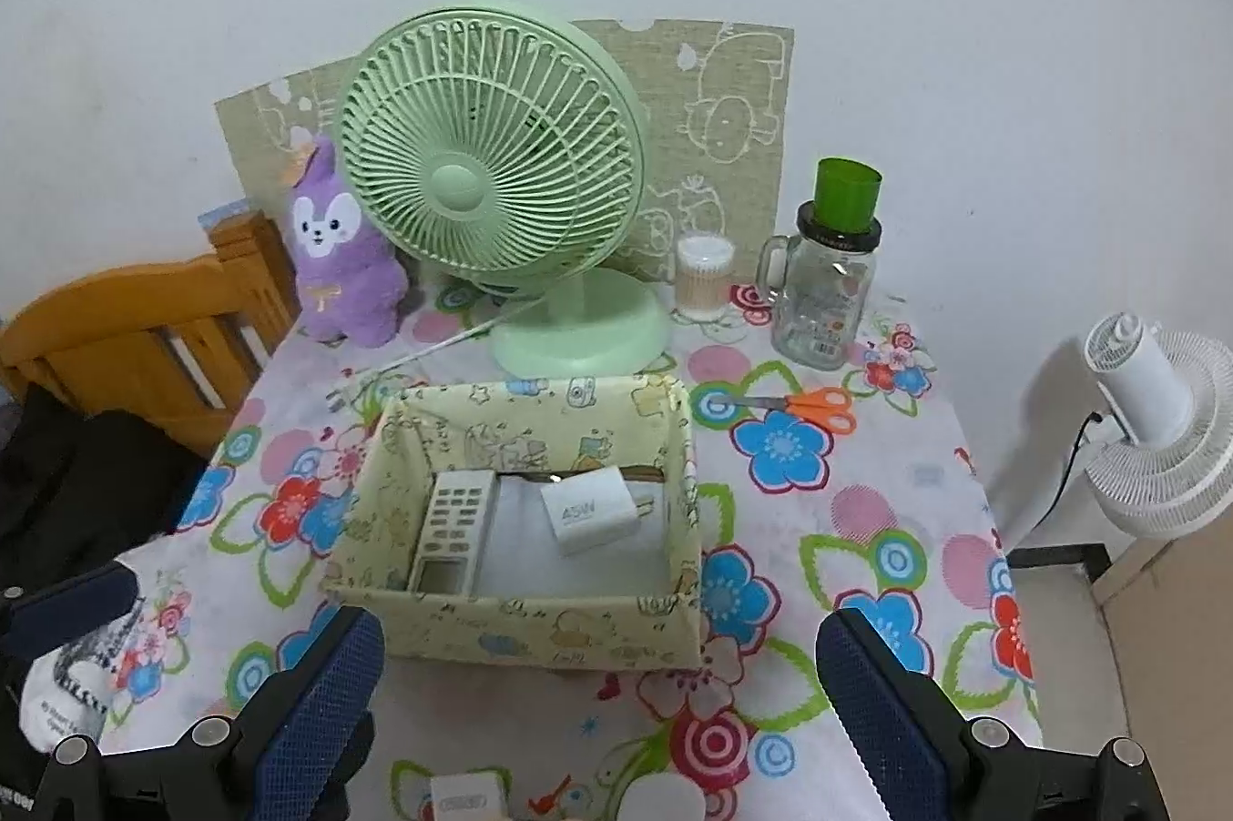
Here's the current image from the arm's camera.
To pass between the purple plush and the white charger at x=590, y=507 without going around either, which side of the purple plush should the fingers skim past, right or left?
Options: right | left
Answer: right
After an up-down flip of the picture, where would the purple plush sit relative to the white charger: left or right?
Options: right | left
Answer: left
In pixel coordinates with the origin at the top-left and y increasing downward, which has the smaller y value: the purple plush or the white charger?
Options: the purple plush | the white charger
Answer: the purple plush
